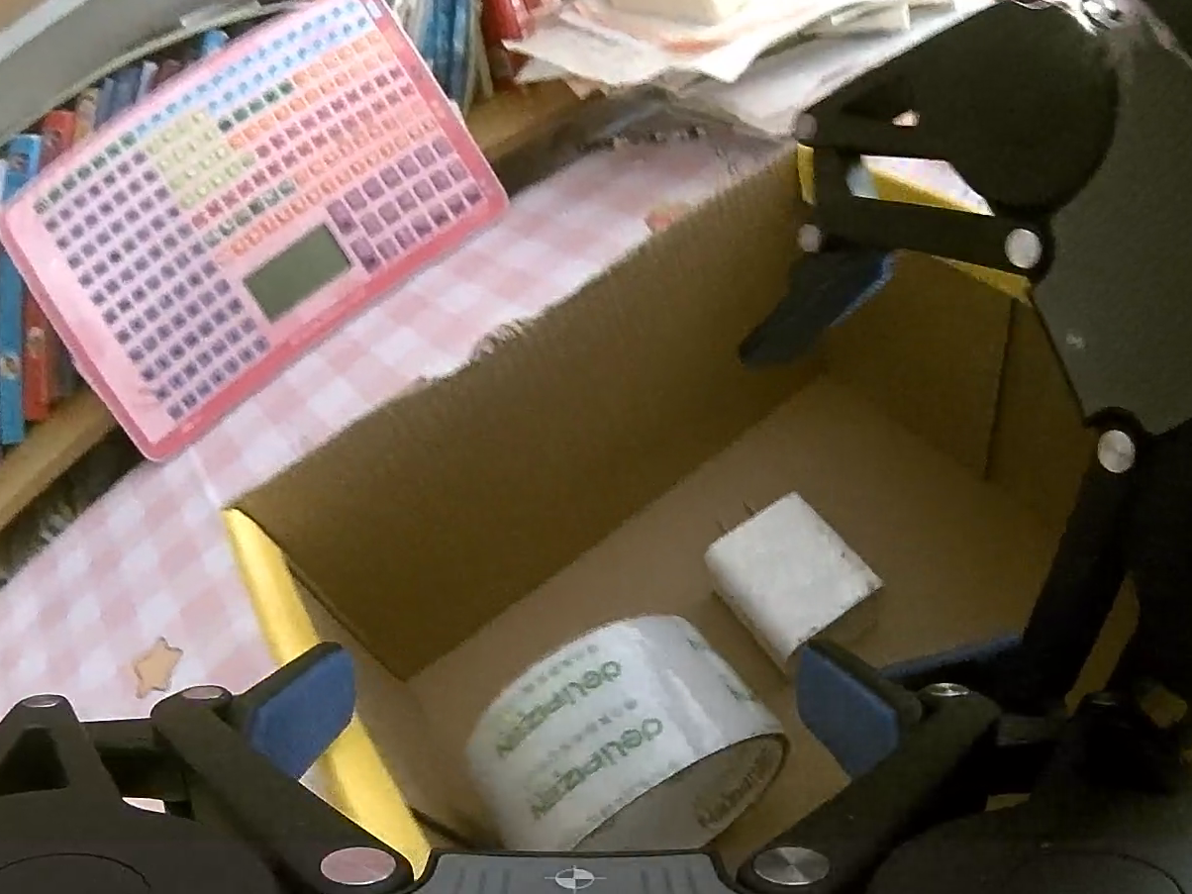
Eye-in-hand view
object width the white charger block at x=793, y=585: 1.8 inches
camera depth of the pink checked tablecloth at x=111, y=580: 15.2 inches
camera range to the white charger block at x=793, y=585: 9.3 inches
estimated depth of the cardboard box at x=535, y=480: 10.3 inches
